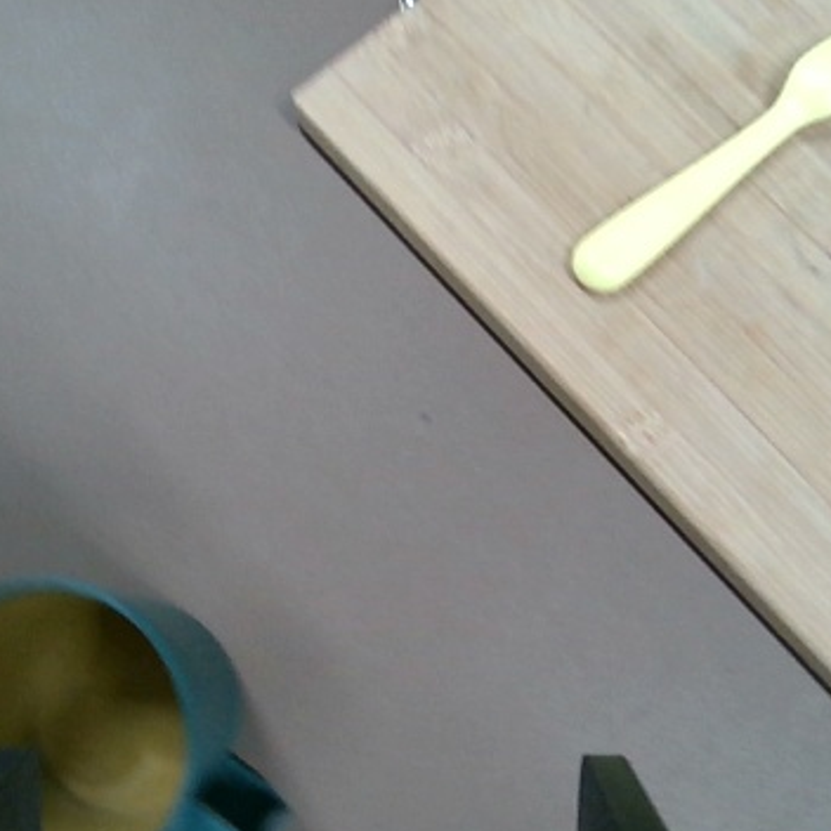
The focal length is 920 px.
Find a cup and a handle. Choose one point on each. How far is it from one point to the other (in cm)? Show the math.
Cup: at (95, 678), depth ~ 32.9 cm
Handle: at (610, 258), depth ~ 33.3 cm
Offset across the image ~ 24.1 cm
Depth offset = 33.3 - 32.9 = 0.4 cm
Total distance = sqrt(offset across the image**2 + depth offset**2) = sqrt(24.1**2 + 0.4**2) = 24.1 cm
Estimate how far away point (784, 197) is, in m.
0.343
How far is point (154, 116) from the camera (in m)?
0.373
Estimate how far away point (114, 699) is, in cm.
32.8
